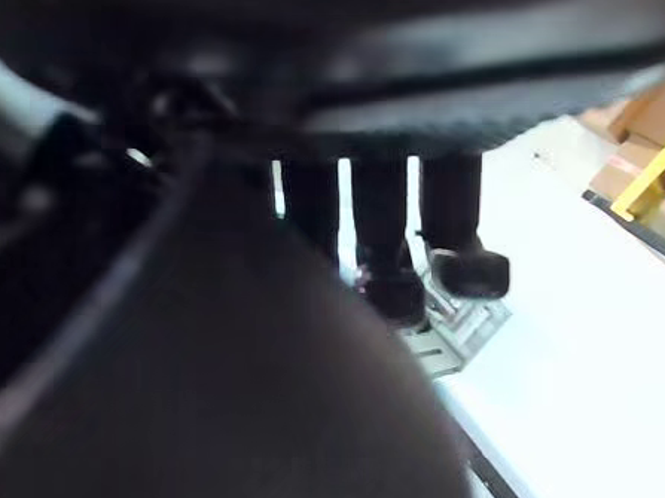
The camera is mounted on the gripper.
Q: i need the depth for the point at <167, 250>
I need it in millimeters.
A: ~56 millimeters
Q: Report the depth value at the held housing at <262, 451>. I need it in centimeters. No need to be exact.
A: ~5 centimeters
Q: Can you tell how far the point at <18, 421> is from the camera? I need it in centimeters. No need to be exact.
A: ~4 centimeters
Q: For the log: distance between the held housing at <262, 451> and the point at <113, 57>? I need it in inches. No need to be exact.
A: ~2 inches
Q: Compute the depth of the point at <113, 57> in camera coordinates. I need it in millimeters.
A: ~49 millimeters
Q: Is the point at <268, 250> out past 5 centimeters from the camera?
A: yep
